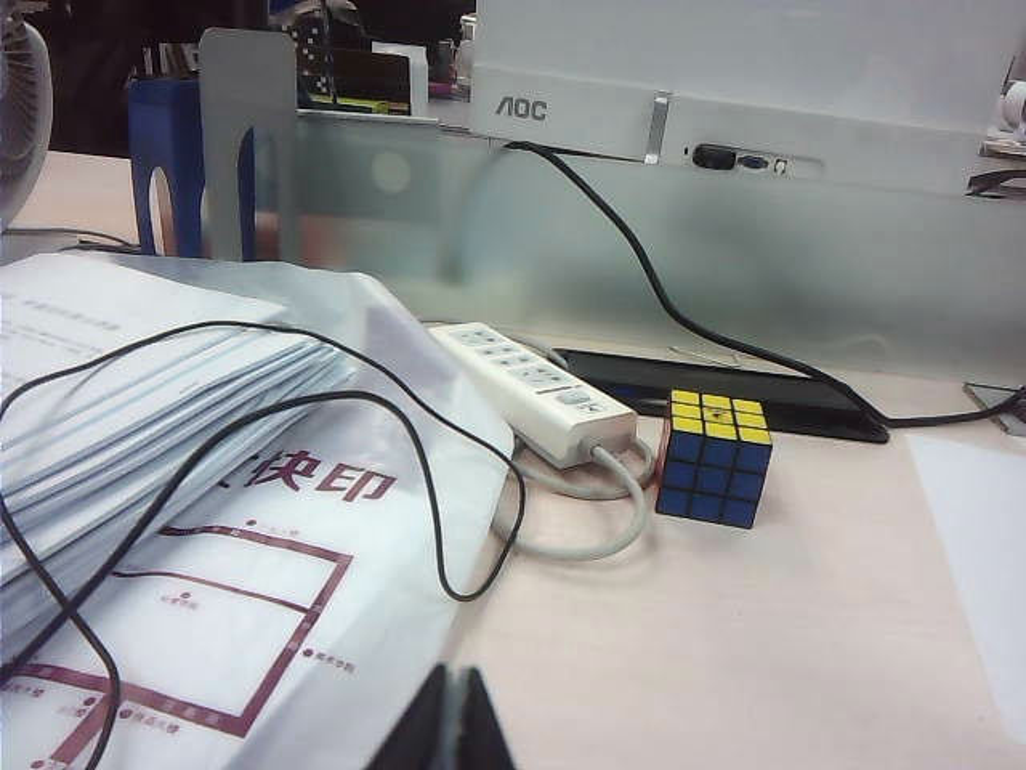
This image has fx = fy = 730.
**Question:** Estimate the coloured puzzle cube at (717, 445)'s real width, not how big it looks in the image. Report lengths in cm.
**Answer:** 5.8

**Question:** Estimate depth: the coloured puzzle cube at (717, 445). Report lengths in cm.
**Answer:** 41.4

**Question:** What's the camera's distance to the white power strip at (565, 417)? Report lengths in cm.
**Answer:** 44.6

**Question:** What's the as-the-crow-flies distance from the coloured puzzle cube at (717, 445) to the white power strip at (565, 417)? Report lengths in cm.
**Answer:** 9.2

